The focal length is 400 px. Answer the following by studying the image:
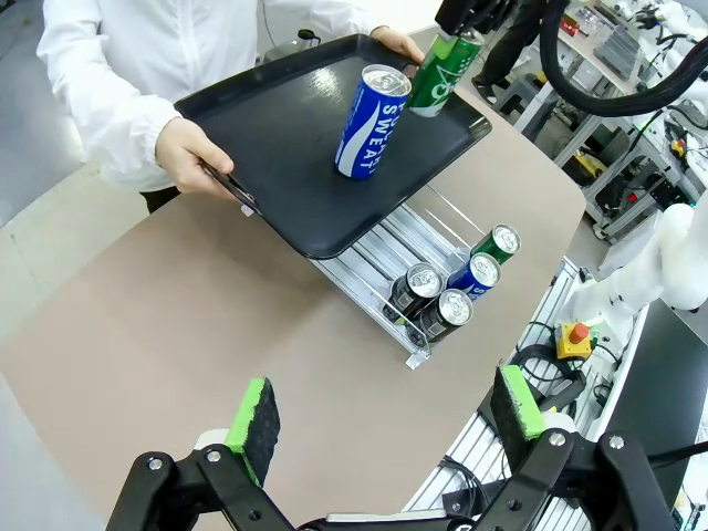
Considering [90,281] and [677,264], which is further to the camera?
[677,264]

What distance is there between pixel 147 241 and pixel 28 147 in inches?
66.29

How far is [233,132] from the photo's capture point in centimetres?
48.7

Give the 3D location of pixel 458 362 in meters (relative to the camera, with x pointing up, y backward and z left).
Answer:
(-0.150, -0.626, -0.171)

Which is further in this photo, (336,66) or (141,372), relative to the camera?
(336,66)

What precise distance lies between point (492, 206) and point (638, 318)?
21.79 inches

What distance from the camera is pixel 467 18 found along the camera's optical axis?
343 mm

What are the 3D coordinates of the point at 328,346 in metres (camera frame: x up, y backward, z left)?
(-0.113, -0.583, 0.037)

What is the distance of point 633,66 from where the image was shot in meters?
1.25

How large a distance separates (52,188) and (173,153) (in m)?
1.56

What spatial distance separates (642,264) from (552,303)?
10.29 inches

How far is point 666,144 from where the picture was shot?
1.41 meters

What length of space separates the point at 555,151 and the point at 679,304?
200.3 cm

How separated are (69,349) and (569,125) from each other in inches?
117.75

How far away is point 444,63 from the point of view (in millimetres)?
418

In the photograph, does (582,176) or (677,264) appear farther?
(582,176)

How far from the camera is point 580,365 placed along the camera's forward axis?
2.706 feet

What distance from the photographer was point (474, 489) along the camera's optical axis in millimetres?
657

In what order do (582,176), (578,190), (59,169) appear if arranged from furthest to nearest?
(582,176), (59,169), (578,190)

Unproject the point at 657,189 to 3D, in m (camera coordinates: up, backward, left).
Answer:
(0.455, -1.774, -1.722)

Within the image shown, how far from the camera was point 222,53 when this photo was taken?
2.020ft

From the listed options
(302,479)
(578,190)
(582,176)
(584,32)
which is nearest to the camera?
(302,479)

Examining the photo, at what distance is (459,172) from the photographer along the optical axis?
32.18 inches
